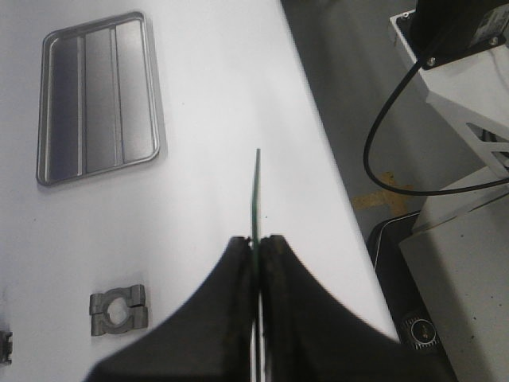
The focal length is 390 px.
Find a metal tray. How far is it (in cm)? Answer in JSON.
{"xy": [98, 118], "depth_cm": 47.3}
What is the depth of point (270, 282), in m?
0.093
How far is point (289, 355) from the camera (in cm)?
7.1
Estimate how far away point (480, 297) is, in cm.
67.0
